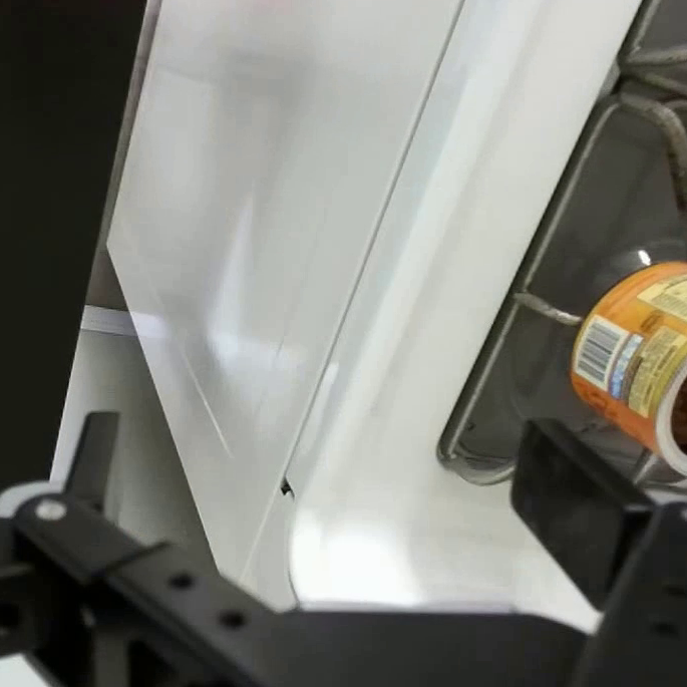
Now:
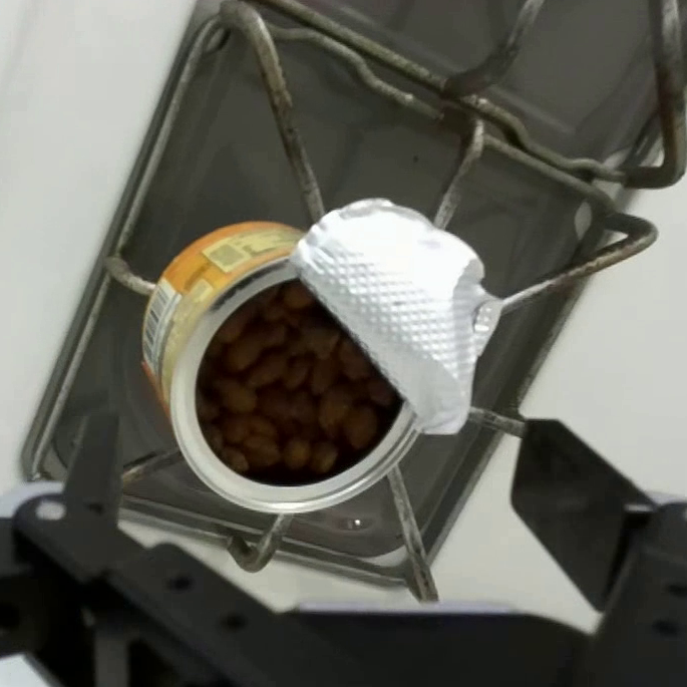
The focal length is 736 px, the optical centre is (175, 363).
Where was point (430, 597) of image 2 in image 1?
out of view
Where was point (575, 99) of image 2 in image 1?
out of view
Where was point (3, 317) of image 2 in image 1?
[441, 348]
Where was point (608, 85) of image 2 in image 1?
out of view
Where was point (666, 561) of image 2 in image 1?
on the gripper
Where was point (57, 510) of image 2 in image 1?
on the gripper
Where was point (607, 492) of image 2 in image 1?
on the gripper
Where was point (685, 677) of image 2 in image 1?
on the gripper
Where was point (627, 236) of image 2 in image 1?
out of view
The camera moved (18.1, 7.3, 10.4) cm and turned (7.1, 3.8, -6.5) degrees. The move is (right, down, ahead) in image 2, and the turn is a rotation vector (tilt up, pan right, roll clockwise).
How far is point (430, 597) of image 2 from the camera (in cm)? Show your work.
Same point in image 1: out of view, so can't triangulate
Depth ≈ 34.9 cm
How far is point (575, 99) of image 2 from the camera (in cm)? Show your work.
Same point in image 1: out of view, so can't triangulate
Depth ≈ 33.7 cm
